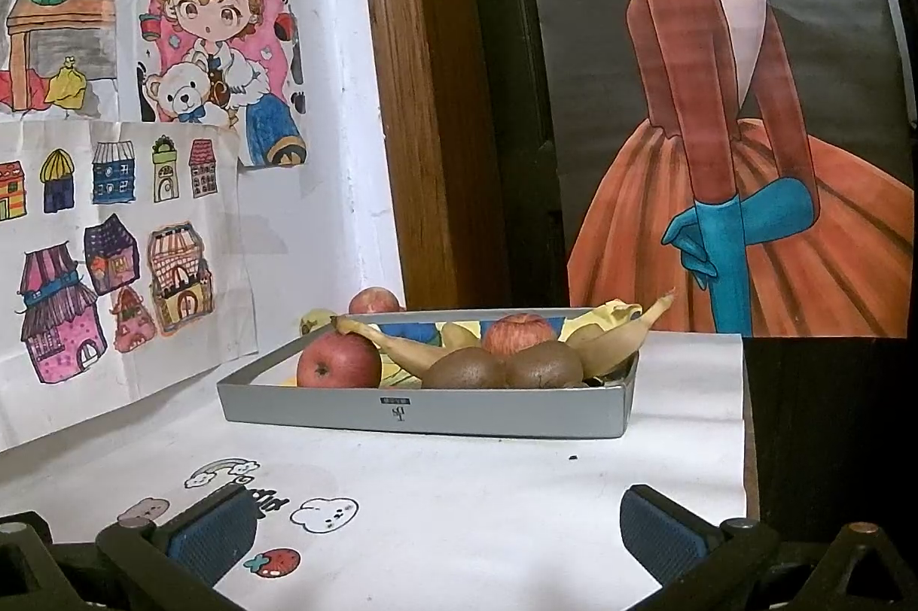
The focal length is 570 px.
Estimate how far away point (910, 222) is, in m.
0.633
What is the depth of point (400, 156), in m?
0.723
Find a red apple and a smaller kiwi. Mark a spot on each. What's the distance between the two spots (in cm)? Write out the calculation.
Red apple: pixel (337, 360), depth ≈ 44.2 cm
Smaller kiwi: pixel (471, 367), depth ≈ 41.1 cm
Difference in the image plane ≈ 10.3 cm
Depth difference = 44.2 − 41.1 = 3.1 cm
Total distance = √(difference in the image plane² + depth difference²) = √(10.3² + 3.1²) = 10.8 cm
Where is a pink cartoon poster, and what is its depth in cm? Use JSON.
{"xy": [220, 55], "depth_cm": 53.5}
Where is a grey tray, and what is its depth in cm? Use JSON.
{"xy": [596, 411], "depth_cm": 36.8}
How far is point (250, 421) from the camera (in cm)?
48.1
